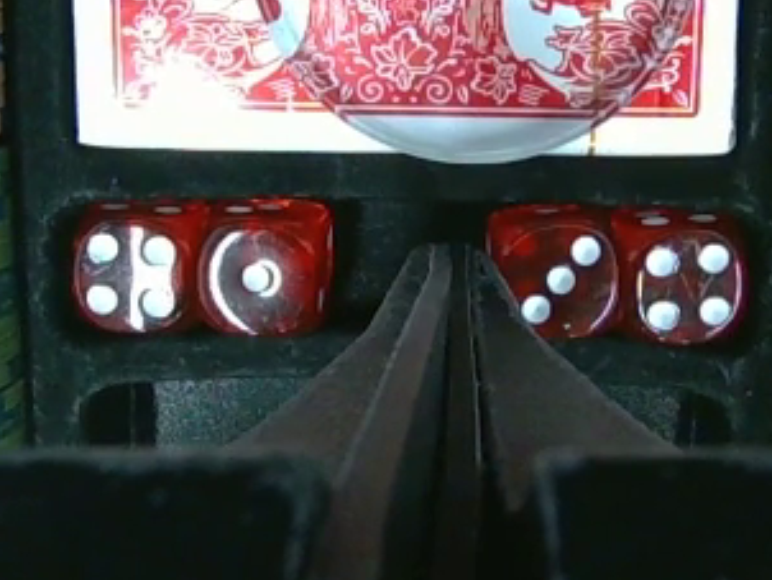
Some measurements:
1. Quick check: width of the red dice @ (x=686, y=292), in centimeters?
The real-world width of the red dice @ (x=686, y=292) is close to 1.7 cm.
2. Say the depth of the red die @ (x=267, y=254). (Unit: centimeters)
The range from the camera to the red die @ (x=267, y=254) is 14.2 cm.
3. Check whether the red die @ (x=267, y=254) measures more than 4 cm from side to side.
nope
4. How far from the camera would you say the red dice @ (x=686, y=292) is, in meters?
The camera sees the red dice @ (x=686, y=292) at a depth of 0.141 m.
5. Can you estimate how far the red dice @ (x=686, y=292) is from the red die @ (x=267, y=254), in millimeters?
The red die @ (x=267, y=254) and the red dice @ (x=686, y=292) sit about 59 mm from each other.
